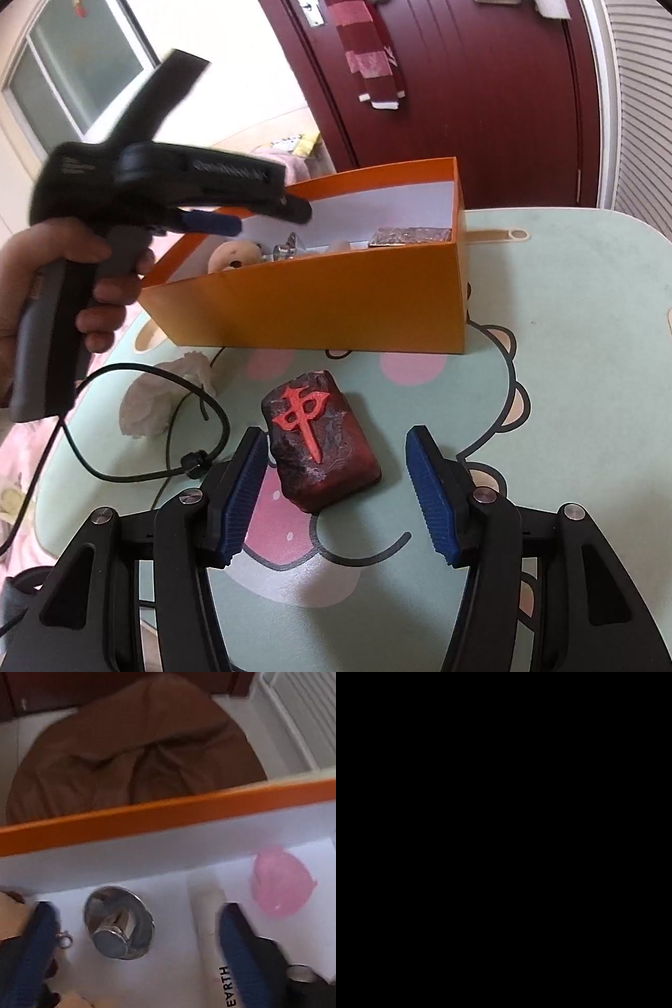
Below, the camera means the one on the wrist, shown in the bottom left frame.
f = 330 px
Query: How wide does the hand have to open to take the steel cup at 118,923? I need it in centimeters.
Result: about 2.7cm
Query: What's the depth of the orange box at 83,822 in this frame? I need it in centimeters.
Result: about 11.8cm
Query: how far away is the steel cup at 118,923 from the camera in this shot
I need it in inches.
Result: about 5.0in
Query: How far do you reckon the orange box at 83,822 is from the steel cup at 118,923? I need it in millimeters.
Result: about 42mm
